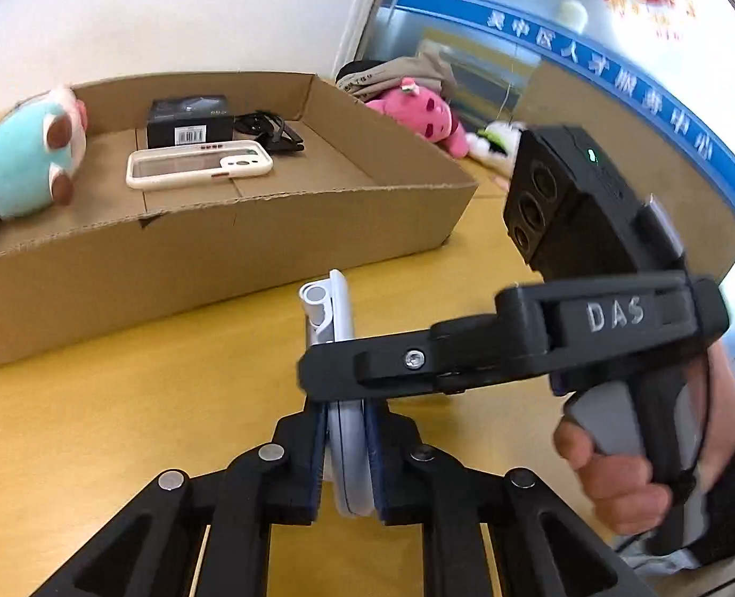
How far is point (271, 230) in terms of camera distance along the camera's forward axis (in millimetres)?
170

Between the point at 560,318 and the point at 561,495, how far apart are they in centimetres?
19.6

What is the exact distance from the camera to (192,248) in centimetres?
14.4

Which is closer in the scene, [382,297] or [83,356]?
[83,356]

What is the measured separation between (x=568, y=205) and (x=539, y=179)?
0.020 meters

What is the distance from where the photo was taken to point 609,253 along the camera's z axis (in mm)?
94

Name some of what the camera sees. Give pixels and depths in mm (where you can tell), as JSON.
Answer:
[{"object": "pink plush", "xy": [427, 112], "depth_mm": 524}, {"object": "white phone case", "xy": [198, 165], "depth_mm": 287}, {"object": "yellow table", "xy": [81, 442], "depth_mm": 104}, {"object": "cardboard box", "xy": [188, 267], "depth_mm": 151}, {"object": "black cable", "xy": [268, 131]}, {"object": "black carton", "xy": [188, 123], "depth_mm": 280}]

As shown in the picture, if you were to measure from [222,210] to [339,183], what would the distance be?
0.230 metres

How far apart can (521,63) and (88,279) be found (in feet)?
3.207

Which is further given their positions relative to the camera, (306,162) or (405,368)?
(306,162)

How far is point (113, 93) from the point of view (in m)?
0.256

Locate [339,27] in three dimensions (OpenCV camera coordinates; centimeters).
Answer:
(-7.3, -91.5, 82.7)

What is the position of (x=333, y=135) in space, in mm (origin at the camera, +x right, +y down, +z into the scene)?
(-44, -228, 418)

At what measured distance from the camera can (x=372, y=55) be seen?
0.954 m

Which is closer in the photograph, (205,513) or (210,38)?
(205,513)

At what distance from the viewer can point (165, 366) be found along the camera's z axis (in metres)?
0.153

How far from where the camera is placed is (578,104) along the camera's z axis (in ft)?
1.881

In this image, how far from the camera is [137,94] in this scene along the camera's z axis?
0.281 meters
